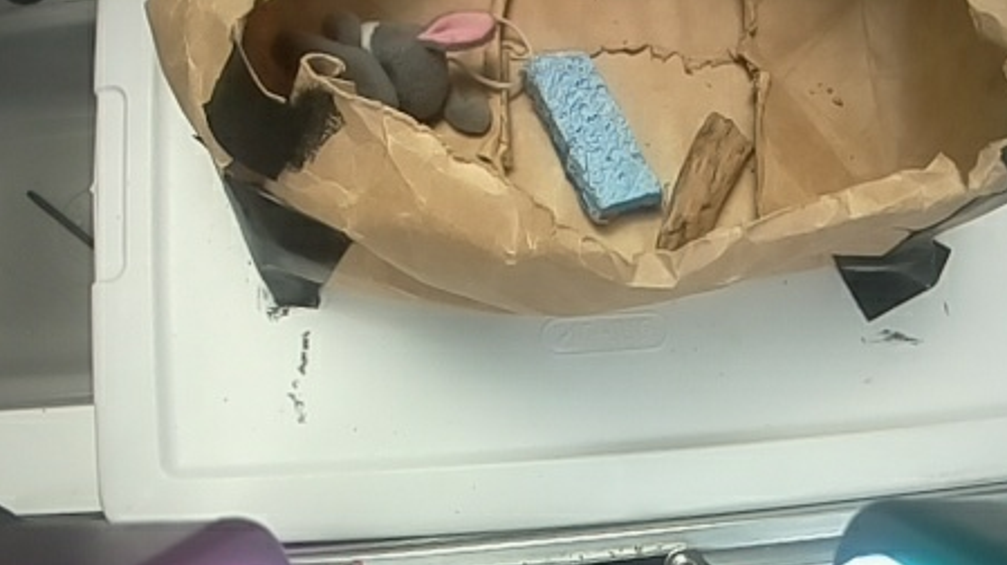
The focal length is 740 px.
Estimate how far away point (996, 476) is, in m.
0.285
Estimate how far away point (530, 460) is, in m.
0.288
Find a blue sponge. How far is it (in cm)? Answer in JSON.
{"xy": [604, 162], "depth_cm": 27.9}
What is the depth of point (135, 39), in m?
0.314
